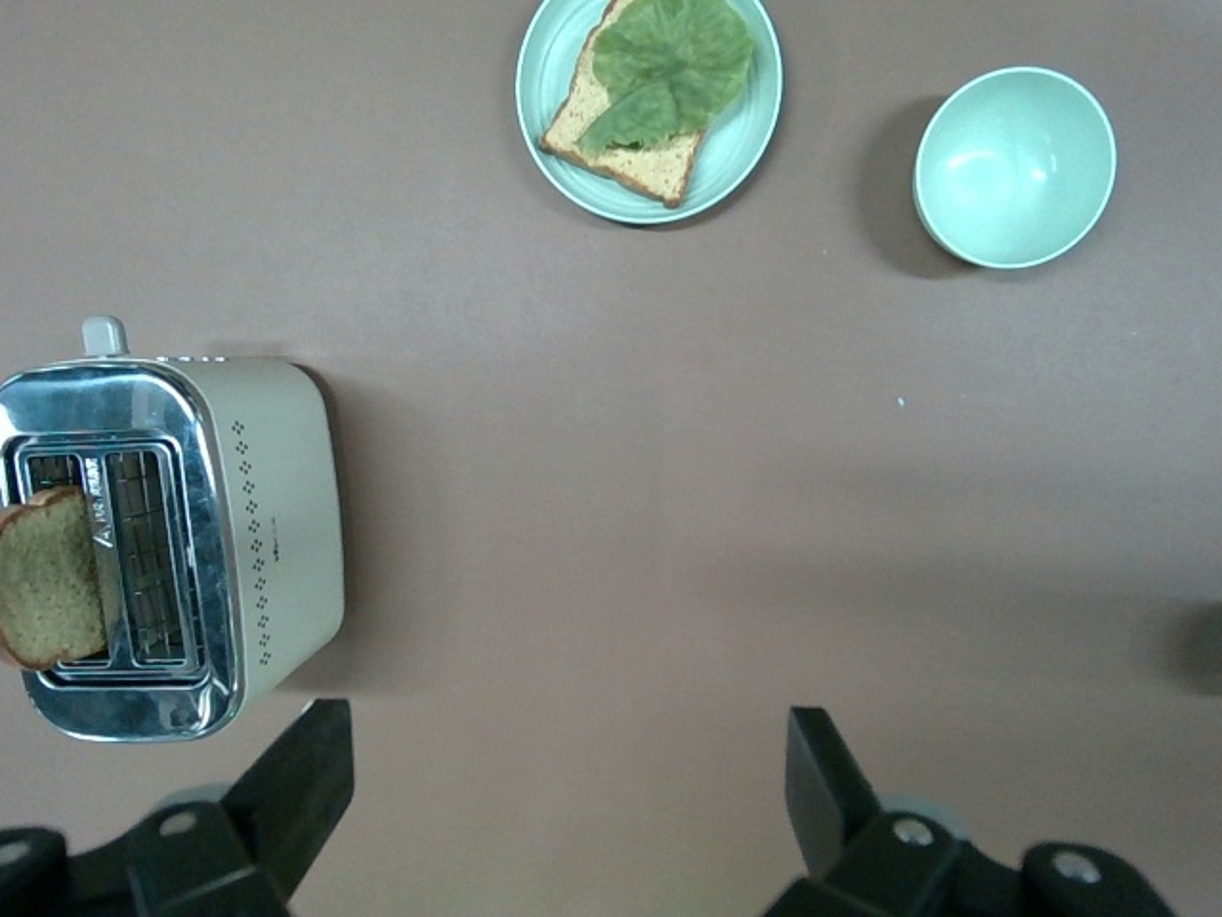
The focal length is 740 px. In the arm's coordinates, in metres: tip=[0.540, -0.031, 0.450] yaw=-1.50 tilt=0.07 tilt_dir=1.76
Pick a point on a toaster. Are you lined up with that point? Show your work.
Toaster: at (201, 463)
Spot straight below the gripper: (645, 488)
Offset right in the image ≈ -0.270 m
Offset up in the image ≈ 0.040 m
Image right, in the arm's axes = (cos(yaw), sin(yaw)) = (cos(-1.50), sin(-1.50)) = (0.071, -0.997)
Image up, in the arm's axes = (-sin(yaw), cos(yaw)) = (0.997, 0.071)
Move = offset right × image right + offset up × image up = -0.270 × (0.071, -0.997) + 0.040 × (0.997, 0.071) = (0.021, 0.272) m
Target = tip + move = (0.540, -0.031) + (0.021, 0.272) = (0.561, 0.241) m
Distance to move = √(0.021² + 0.272²) = 0.273 m
Lined up (within 0.02 m)? 0.273 ≥ 0.02, so no
